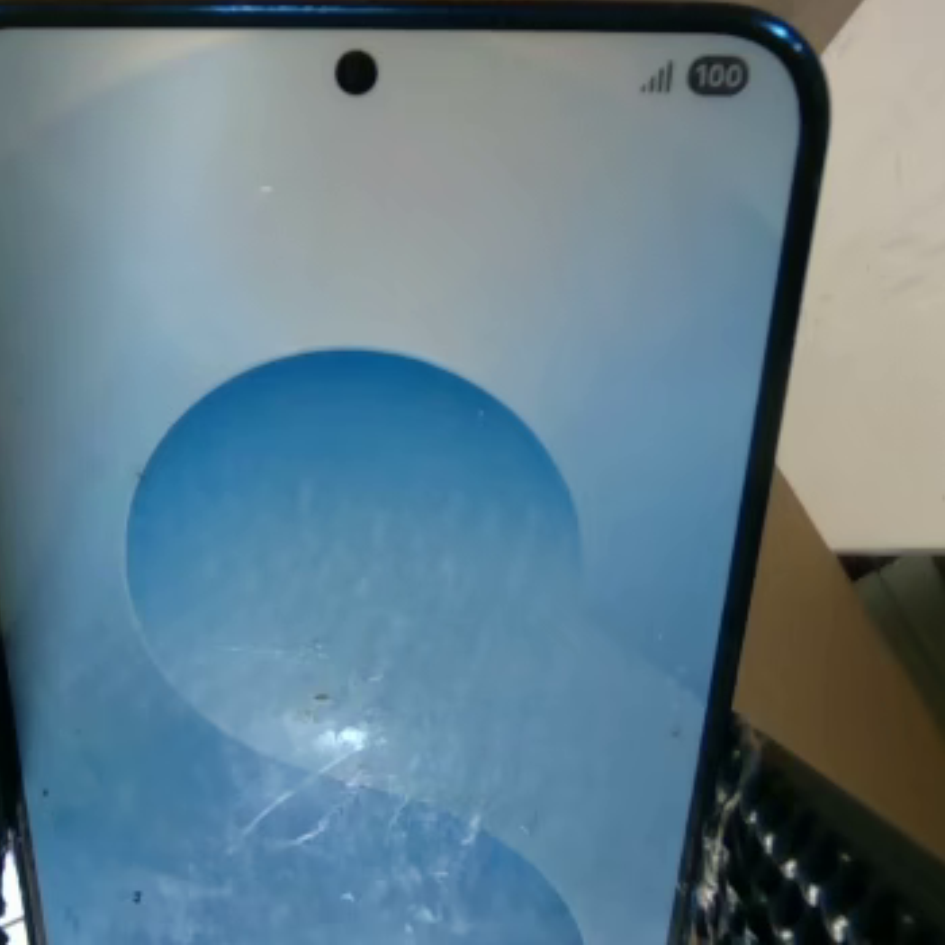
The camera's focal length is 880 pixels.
How far the fingers are from the phone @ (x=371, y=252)? Round it. Use a full sentence. -> Distance from the claw tips to the phone is estimated at 0.06 m.
